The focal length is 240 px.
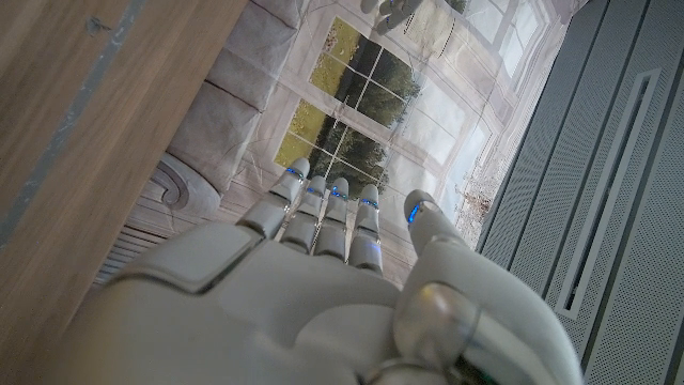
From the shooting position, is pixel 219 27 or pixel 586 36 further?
pixel 586 36

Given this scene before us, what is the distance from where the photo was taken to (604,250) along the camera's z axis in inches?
40.34

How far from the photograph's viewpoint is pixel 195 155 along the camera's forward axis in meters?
0.50

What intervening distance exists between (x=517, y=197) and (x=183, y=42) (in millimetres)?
1680

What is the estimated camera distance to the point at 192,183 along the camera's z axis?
501 millimetres

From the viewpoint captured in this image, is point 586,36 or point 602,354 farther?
point 586,36

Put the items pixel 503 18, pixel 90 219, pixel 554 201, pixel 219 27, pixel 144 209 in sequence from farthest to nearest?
pixel 554 201 > pixel 503 18 > pixel 144 209 > pixel 219 27 > pixel 90 219

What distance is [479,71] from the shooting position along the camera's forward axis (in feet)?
2.15

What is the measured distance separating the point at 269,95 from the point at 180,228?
1.067 feet

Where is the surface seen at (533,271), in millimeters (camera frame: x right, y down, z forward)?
(944, 327, 1199)

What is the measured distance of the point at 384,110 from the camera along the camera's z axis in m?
0.58

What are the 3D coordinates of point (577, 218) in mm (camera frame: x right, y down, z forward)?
(1113, 79, 1145)

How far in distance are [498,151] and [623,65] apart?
1240 mm

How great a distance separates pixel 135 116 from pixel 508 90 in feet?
2.96

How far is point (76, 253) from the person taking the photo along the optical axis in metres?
0.34

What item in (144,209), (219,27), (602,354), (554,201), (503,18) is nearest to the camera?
(219,27)

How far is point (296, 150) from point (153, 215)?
31.6 centimetres

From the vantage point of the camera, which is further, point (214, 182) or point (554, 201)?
point (554, 201)

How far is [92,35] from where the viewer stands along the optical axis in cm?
20.4

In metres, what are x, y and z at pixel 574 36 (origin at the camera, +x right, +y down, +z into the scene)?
(1.517, -1.010, 1.584)

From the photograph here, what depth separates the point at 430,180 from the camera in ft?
2.09

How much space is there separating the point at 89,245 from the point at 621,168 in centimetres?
182.5

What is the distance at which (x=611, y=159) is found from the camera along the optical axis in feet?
3.73
